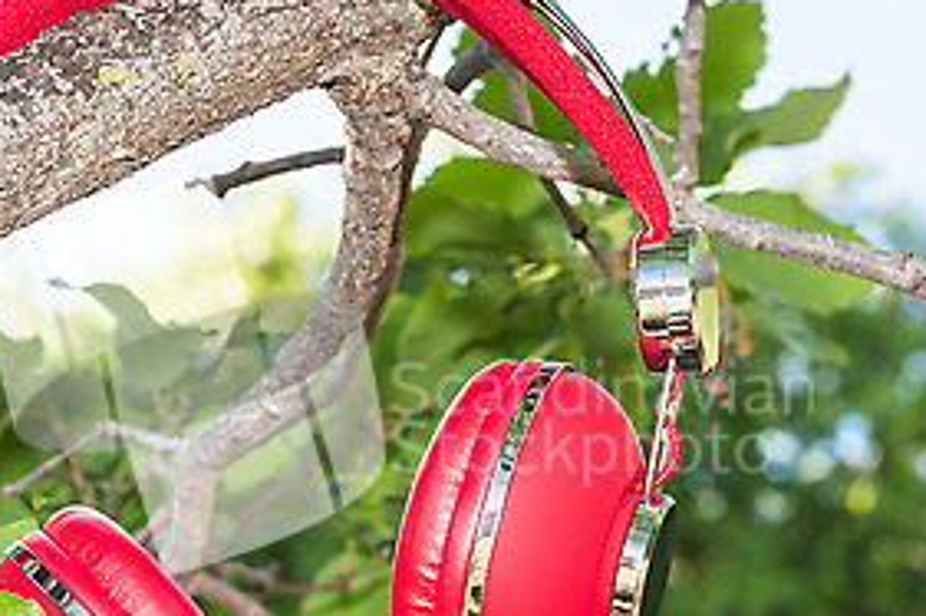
The width across the chrome headband slider at pixel (677, 301) works out to 0.018 meters.
The length of the chrome headband slider at pixel (677, 301) is about 0.030 meters.
